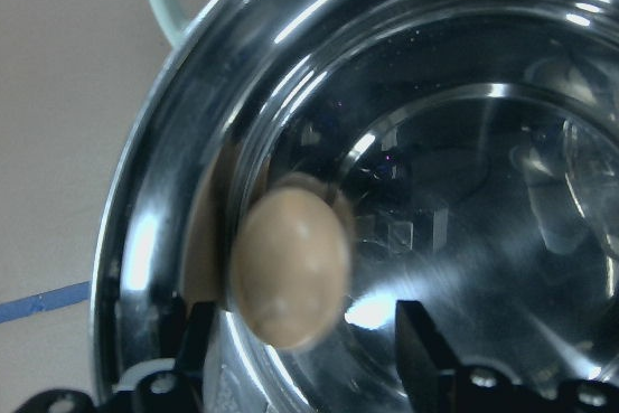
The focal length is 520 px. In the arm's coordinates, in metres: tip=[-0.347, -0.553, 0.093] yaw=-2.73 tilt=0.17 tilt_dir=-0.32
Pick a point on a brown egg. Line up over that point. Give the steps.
Brown egg: pixel (289, 253)
Spot straight below the gripper: (307, 314)
Error right in the image ≈ -0.006 m
Error up in the image ≈ 0.020 m
Image right, in the arm's axes = (cos(yaw), sin(yaw)) = (cos(-2.73), sin(-2.73)) = (-0.916, -0.400)
Image up, in the arm's axes = (-sin(yaw), cos(yaw)) = (0.400, -0.916)
Move = error right × image right + error up × image up = -0.006 × (-0.916, -0.400) + 0.020 × (0.400, -0.916) = (0.013, -0.016) m
Target = tip + move = (-0.347, -0.553) + (0.013, -0.016) = (-0.334, -0.569) m
Distance to move = √(0.013² + (-0.016)²) = 0.021 m
Lined up already (within 0.02 m)? 0.021 ≥ 0.02, so no
